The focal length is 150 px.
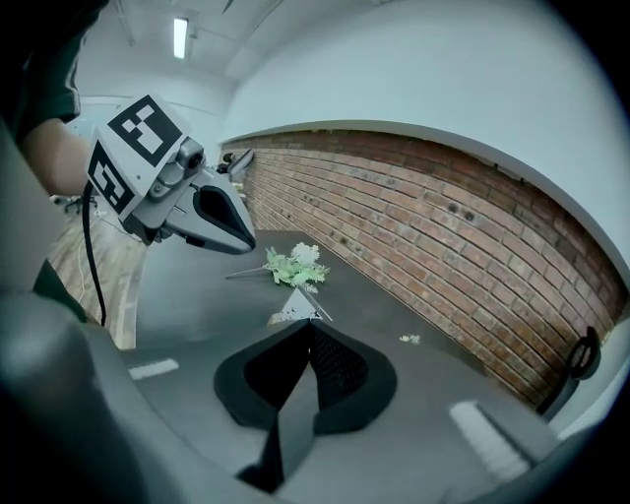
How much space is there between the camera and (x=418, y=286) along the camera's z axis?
1.773 ft

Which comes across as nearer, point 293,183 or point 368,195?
point 368,195

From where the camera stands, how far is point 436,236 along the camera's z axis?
0.49m

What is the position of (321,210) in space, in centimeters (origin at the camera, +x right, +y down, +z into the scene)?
(4.9, -22.9, 90.0)

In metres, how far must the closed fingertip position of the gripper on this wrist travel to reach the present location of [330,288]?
0.42

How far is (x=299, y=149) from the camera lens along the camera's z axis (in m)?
1.02

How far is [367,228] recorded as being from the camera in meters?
0.70

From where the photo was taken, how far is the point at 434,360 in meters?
0.32

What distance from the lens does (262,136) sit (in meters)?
1.46

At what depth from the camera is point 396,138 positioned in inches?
22.10

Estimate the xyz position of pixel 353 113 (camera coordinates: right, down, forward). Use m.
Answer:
(0.195, -0.646, 0.564)

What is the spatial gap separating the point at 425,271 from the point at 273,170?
139.3 centimetres

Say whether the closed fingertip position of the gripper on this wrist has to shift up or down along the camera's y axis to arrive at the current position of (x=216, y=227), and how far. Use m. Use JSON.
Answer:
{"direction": "up", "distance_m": 0.072}

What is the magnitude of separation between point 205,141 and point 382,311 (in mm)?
4510

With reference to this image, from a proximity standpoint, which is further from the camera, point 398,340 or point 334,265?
point 334,265

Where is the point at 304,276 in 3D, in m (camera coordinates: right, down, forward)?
(-0.027, 0.088, 0.447)

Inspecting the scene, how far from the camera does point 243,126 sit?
1591 mm

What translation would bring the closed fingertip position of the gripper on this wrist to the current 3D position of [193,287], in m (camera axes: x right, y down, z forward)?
(-0.289, 0.047, 0.196)

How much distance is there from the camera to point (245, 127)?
5.035 feet

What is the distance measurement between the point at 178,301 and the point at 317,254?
1.400ft

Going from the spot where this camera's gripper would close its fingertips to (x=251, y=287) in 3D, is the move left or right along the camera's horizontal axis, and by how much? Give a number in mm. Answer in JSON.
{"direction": "left", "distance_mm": 163}

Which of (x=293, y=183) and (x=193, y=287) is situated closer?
(x=193, y=287)

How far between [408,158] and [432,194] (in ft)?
0.64

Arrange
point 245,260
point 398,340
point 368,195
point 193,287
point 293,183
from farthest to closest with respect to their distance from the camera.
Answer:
point 293,183, point 368,195, point 245,260, point 398,340, point 193,287

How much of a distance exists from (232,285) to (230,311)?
0.09 m

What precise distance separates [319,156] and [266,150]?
0.85 meters

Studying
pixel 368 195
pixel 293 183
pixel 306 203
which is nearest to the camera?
pixel 368 195
